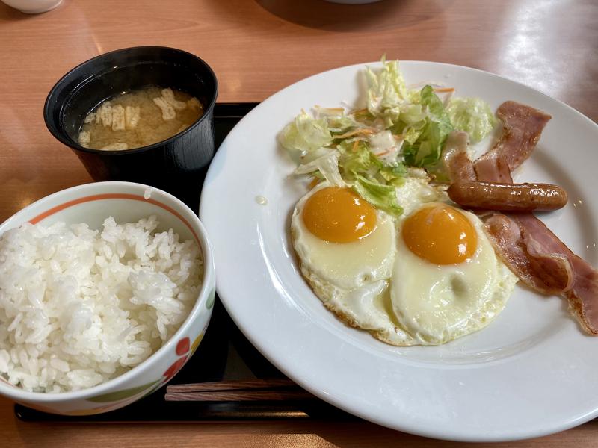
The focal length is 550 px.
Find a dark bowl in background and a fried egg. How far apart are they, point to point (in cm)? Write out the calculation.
Dark bowl in background: at (136, 75), depth: about 35.7 cm
Fried egg: at (401, 263), depth: about 34.2 cm
Offset across the image: about 20.9 cm
Depth offset = 35.7 - 34.2 = 1.5 cm
Straight-line distance = sqrt(offset across the image^2 + depth offset^2) = sqrt(20.9^2 + 1.5^2) = 21.0 cm
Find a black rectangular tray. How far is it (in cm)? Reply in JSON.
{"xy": [212, 360], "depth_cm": 30.1}
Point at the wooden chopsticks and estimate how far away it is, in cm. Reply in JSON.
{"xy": [238, 390], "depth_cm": 28.9}
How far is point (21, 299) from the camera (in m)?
0.262
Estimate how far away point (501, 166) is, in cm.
39.1
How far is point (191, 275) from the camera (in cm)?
28.7
